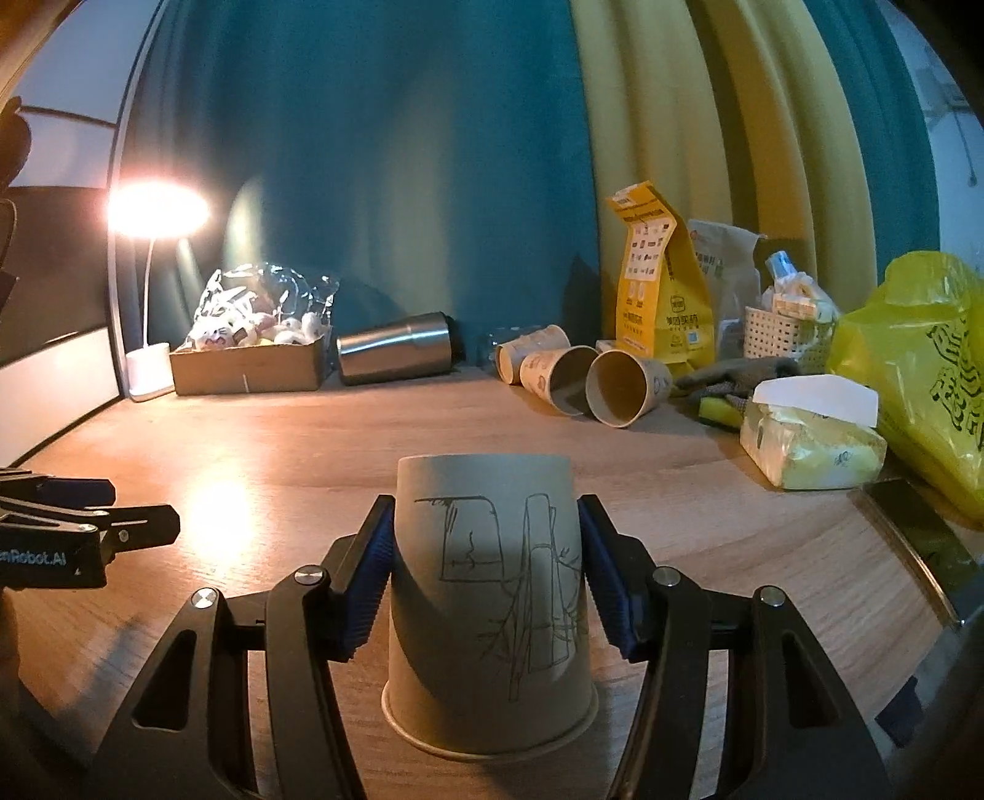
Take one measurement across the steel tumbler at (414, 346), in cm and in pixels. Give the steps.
Actual size ≈ 16.0 cm
Endpoints: (338, 357), (455, 341)
Apparent size = sqrt((455 - 338)^2 + (357 - 341)^2) = 118 px
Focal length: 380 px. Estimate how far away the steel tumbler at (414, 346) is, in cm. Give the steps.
Distance = focal length * actual size / apparent size = 380 * 16.0 / 118 = 51.5 cm
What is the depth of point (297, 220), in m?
0.491
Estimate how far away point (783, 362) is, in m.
0.282
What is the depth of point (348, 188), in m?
0.493
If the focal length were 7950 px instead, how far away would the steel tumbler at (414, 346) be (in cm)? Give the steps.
Distance = focal length * actual size / apparent size = 7950 * 16.0 / 118 = 1078.0 cm
